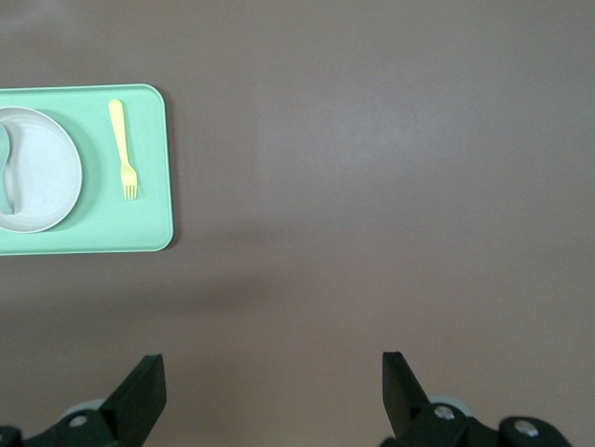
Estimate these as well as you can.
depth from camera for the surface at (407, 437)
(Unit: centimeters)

9.1 cm

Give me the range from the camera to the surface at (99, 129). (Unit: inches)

23.3 in

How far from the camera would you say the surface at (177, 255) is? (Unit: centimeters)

61.9 cm

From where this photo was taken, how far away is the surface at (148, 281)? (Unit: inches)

24.6 in

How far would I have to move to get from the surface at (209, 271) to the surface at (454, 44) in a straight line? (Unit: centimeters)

53.4 cm

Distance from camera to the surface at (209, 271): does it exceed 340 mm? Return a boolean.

true

